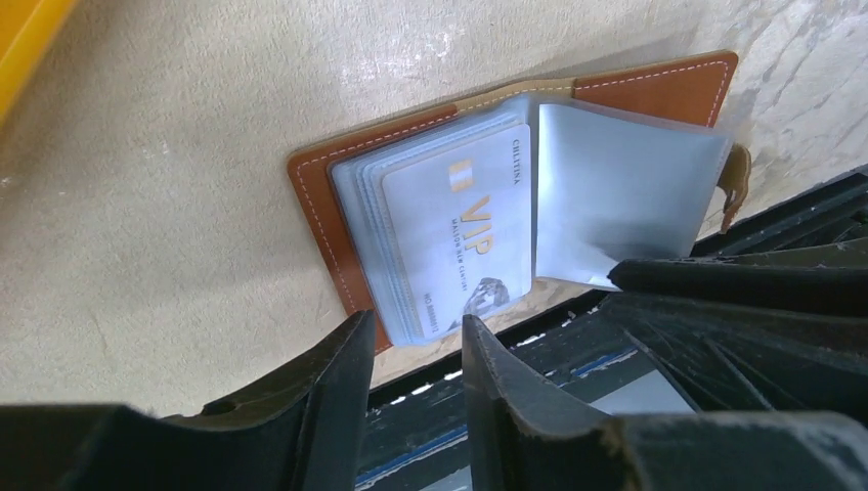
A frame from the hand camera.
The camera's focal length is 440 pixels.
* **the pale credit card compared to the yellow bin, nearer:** the yellow bin
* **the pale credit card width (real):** 5.4 centimeters
